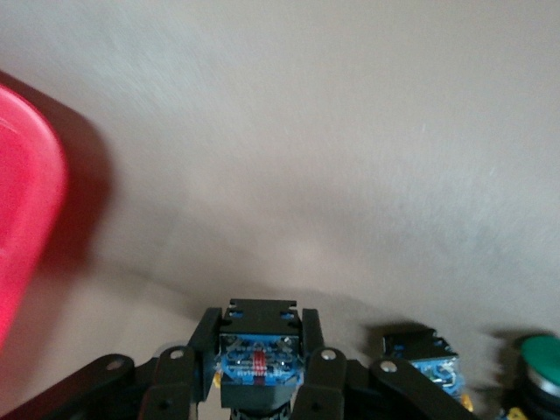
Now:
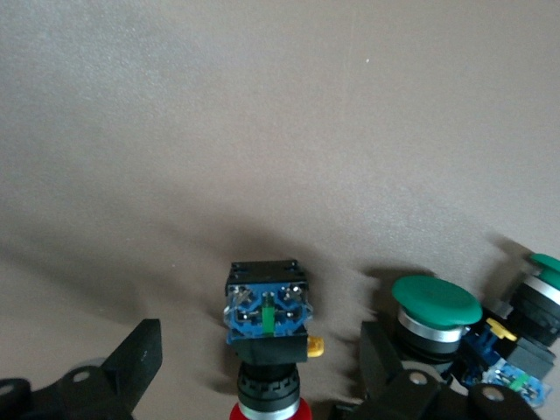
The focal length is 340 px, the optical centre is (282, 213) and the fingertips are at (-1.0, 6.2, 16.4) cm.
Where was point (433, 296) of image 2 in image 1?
[557, 357]
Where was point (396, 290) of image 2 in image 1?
[524, 351]
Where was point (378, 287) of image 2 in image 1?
[504, 346]
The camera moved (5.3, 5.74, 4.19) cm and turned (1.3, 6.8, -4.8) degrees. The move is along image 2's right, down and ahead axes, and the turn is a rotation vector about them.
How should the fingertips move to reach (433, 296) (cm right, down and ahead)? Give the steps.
Match in image 1: (557, 357)
Lens distortion: small
Corrected for the turn = (557, 357) rotated by (-1.3, -6.8, 4.8) degrees = (486, 374)
Shift in y = 374 − 296 = 78 px
Pixels from centre = 374 − 213 = 161 px
Depth = (focal length × move down − pixels from centre × move ahead) / shift = (340 × 5.74 − 161 × 4.19) / 78 = (1951.6 − 674.59) / 78 = 1277.01 / 78 = 16.4 cm
Right of the camera = (x − centre x) × depth / focal length = (433 − 282) × 16.4 / 340 = 7.3 cm
Down from the camera = (y − centre y) × depth / focal length = (296 − 213) × 16.4 / 340 = 4.0 cm
From the fingertips = (right, down, depth) − fingertips = (7.3, 4.0, 16.4) − (-1.0, 6.2, 16.4) = (8.3, -2.2, 0.0) cm
Between the fingers? no
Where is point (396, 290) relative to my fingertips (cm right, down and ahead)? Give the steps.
Match in image 1: (524, 351)
Lens distortion: small
Corrected for the turn = (524, 351) rotated by (-1.3, -6.8, 4.8) degrees = (458, 367)
Shift in y = 367 − 290 = 77 px
Pixels from centre = 367 − 213 = 154 px
Depth = (focal length × move down − pixels from centre × move ahead) / shift = (340 × 5.74 − 154 × 4.19) / 77 = (1951.6 − 645.26) / 77 = 1306.34 / 77 = 17.0 cm
Right of the camera = (x − centre x) × depth / focal length = (396 − 282) × 17.0 / 340 = 5.7 cm
Down from the camera = (y − centre y) × depth / focal length = (290 − 213) × 17.0 / 340 = 3.9 cm
From the fingertips = (right, down, depth) − fingertips = (5.7, 3.9, 17.0) − (-1.0, 6.2, 16.4) = (6.7, -2.3, 0.6) cm
Between the fingers? no
